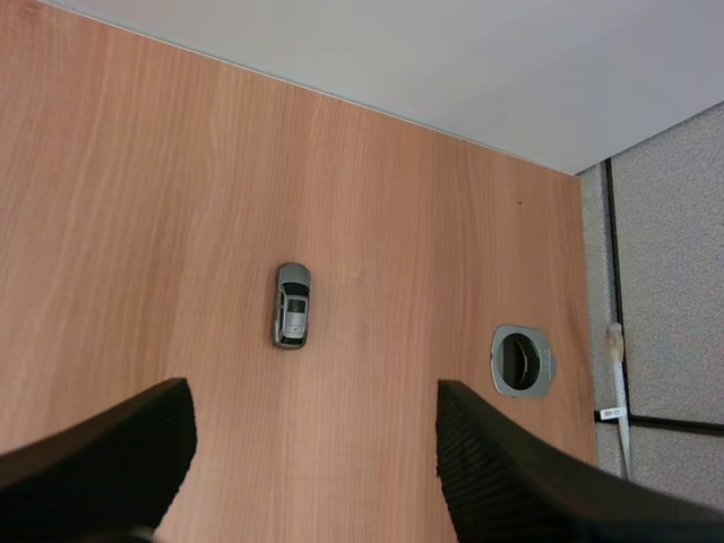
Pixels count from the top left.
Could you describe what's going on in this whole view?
The camera looks down at a mostly bare wood-grain tabletop with a small grey toy car on it and a grey-rimmed round opening towards the right. Plain pale and speckled grey panels border the table, with a white cable beside the speckled one. Two dark gripper fingers reach in from the bottom of the view.

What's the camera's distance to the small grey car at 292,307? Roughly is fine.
33 cm

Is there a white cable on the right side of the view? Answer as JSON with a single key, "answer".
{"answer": "yes"}

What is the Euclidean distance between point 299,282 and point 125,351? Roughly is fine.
13 cm

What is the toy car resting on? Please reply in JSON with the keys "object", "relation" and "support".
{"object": "toy car", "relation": "on", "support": "wood-grain tabletop"}

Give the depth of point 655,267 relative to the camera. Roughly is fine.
41 cm

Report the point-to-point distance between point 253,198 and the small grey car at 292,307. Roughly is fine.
10 cm

